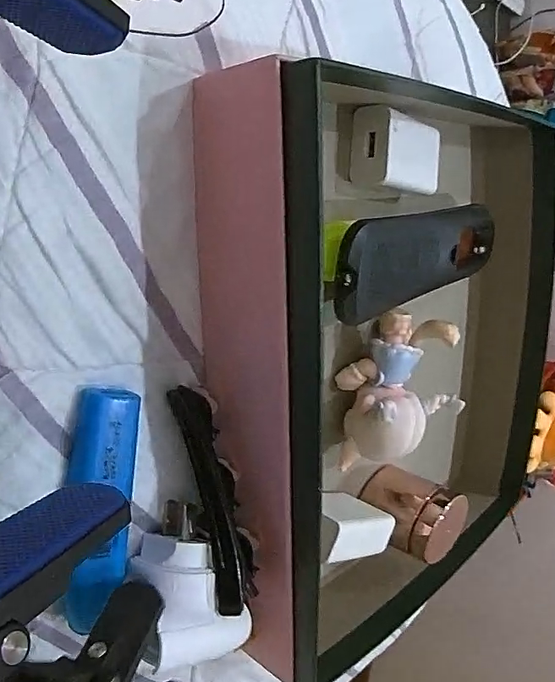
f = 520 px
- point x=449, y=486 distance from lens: 391 millimetres
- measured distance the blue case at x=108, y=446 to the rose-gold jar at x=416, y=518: 180 millimetres
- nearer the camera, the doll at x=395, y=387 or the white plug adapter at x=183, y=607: The white plug adapter
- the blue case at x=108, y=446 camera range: 172 millimetres
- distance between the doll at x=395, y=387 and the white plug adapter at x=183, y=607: 142 millimetres
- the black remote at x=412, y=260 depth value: 237 millimetres
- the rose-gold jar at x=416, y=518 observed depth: 273 millimetres
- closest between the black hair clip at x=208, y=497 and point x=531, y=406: The black hair clip at x=208, y=497
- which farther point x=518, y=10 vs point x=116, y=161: Point x=518, y=10
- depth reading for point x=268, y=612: 222 millimetres
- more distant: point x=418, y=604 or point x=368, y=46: Point x=418, y=604
